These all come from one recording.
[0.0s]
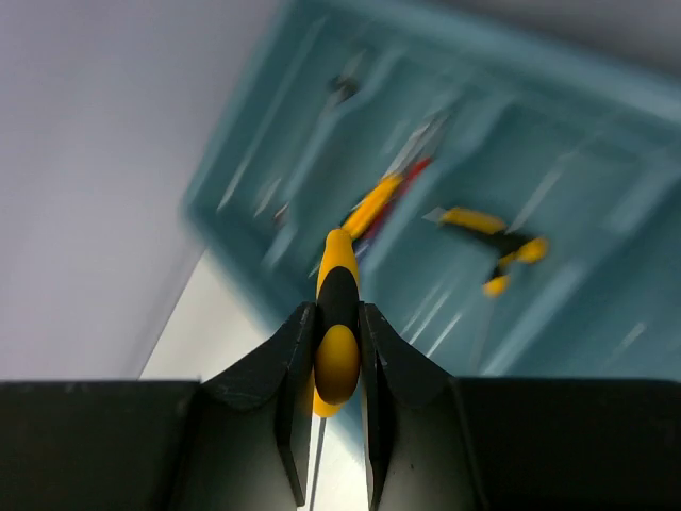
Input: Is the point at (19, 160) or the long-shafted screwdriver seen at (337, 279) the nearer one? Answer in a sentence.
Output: I'd say the long-shafted screwdriver seen at (337, 279).
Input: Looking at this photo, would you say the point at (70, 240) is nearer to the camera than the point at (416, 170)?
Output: no
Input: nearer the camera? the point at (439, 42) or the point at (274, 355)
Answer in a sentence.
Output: The nearer one is the point at (274, 355).
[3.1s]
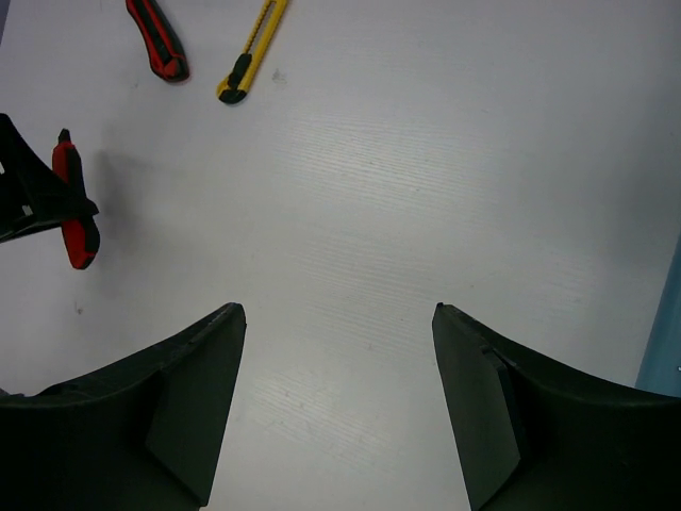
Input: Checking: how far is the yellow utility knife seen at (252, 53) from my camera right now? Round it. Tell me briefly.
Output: Roughly 42 centimeters from the viewpoint.
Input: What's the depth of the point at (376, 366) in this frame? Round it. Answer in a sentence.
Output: The camera is 35 centimeters from the point at (376, 366).
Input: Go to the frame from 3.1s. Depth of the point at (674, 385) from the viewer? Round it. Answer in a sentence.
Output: That's 20 centimeters.
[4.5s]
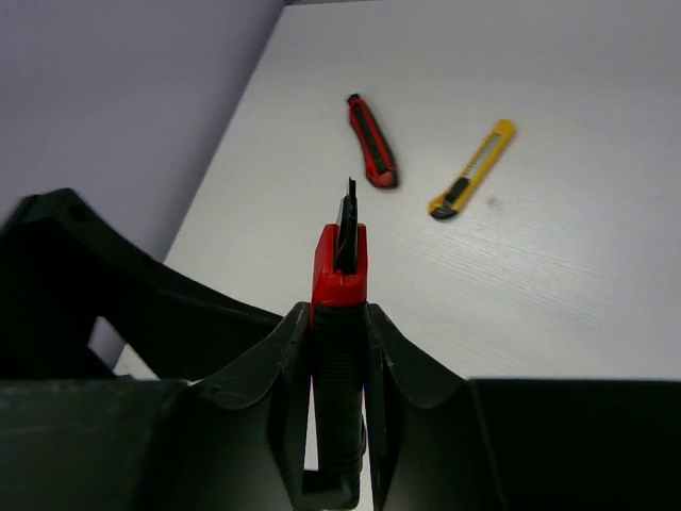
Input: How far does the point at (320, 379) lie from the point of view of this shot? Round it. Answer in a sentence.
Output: The point at (320, 379) sits about 12 centimeters away.
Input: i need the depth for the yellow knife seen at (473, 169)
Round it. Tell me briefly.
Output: About 45 centimeters from the camera.
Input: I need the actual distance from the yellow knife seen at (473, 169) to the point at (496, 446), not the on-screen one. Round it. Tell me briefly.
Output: Around 45 centimeters.
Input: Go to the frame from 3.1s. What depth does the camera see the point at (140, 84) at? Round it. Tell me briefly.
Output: About 48 centimeters.
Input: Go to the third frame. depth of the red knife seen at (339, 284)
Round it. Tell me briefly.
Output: Somewhere near 11 centimeters.
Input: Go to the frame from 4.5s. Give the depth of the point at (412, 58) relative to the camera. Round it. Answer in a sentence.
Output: That's 54 centimeters.
